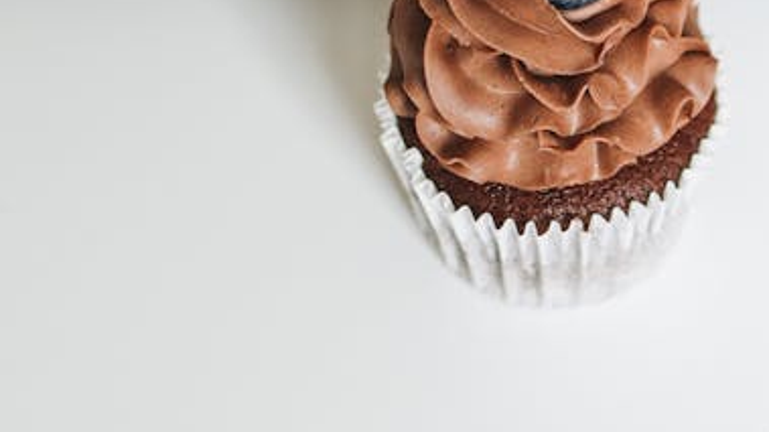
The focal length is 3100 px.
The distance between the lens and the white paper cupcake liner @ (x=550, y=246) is 61.7 centimetres.
